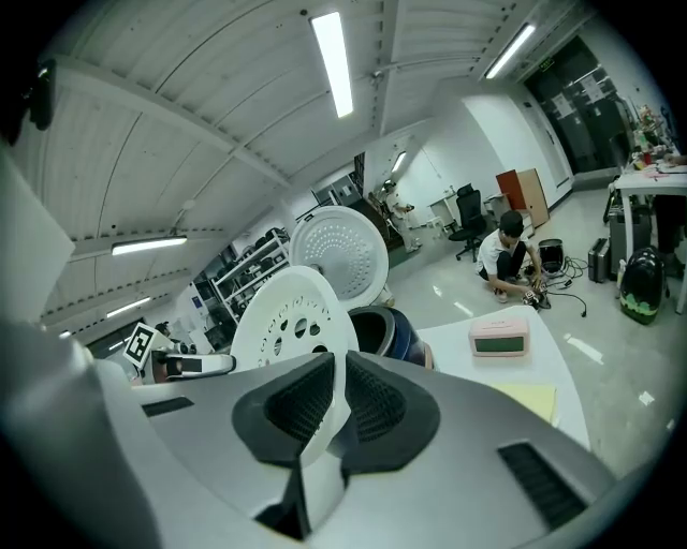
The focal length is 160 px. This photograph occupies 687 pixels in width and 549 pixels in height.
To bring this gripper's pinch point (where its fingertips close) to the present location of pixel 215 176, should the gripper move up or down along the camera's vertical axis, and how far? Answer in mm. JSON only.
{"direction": "up", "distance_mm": 1387}

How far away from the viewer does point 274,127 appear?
1.546m

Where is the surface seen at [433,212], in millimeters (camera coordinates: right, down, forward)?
(2357, -1516, 3711)

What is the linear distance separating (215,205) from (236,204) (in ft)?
1.524

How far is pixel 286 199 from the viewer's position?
3.079 m

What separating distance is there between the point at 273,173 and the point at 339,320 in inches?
114.14

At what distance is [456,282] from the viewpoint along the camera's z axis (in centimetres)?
189.1

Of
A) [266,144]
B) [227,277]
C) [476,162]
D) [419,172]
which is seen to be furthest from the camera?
[419,172]

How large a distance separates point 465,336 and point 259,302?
503 mm

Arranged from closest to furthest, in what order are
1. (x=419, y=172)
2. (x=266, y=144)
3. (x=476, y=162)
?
(x=266, y=144)
(x=476, y=162)
(x=419, y=172)

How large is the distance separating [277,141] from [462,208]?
3040mm

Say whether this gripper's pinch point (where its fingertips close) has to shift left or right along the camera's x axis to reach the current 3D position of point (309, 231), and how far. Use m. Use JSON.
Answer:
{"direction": "left", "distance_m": 0.073}

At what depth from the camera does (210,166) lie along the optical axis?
1.513 metres

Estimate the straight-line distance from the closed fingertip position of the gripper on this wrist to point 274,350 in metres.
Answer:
0.129

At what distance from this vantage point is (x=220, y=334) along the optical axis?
385.4 cm

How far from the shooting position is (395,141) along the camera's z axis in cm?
321.0

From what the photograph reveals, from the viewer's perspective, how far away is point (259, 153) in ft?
6.135

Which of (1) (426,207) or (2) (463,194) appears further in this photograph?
(1) (426,207)

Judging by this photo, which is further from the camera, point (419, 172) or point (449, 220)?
point (419, 172)

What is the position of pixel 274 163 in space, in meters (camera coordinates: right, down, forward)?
(-1.097, -1.782, 2.269)

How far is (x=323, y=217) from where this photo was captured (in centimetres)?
37.3

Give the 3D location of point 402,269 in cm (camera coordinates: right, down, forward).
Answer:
(130.1, -4.7, 335.3)

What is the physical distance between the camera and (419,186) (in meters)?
4.055

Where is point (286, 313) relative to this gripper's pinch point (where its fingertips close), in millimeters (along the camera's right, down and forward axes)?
(-63, 0, 91)

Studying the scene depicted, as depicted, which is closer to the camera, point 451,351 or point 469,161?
point 451,351

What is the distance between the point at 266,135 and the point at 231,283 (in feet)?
10.613

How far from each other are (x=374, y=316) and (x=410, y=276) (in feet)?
9.213
